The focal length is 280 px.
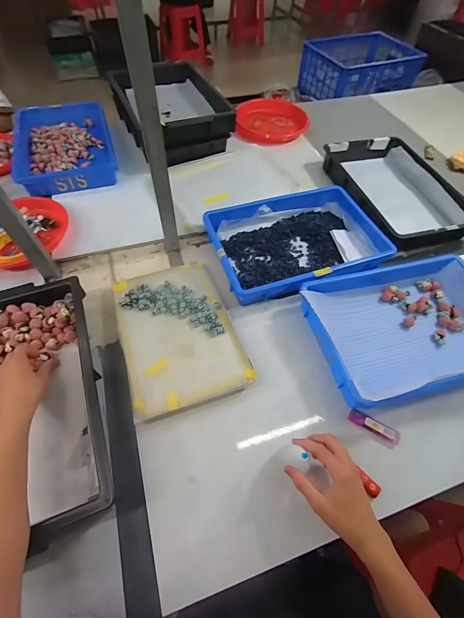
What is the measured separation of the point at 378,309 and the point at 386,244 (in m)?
0.157

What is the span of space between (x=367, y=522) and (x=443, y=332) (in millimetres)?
393

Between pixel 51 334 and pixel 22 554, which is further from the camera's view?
pixel 51 334

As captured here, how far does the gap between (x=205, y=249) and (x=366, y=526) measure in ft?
1.842

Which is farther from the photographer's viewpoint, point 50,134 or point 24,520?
point 50,134

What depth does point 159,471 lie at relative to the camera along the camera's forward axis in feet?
1.365

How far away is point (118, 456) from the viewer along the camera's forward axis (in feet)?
1.399

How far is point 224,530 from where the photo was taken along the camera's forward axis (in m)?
0.385

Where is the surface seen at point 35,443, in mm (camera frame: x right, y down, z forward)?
(-278, 191, 392)

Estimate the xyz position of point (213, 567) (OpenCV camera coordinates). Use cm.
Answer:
(-2.4, 33.5, 36.1)

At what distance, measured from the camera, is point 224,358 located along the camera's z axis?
50.2 centimetres

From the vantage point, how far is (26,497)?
338mm

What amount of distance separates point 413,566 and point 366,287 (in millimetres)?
591

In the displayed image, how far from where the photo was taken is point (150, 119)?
16.59 inches

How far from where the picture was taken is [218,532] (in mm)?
384

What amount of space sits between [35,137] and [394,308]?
3.588ft

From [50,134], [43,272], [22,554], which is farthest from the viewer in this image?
[50,134]

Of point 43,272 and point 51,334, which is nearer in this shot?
point 51,334

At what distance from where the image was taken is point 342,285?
579 millimetres

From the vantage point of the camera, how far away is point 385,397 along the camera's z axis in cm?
41.1

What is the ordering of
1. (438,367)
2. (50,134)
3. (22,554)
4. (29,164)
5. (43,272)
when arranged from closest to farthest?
(22,554) < (438,367) < (43,272) < (29,164) < (50,134)

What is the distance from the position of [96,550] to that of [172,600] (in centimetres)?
11.7

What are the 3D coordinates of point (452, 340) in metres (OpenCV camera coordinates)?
(0.424, 0.061, 0.555)
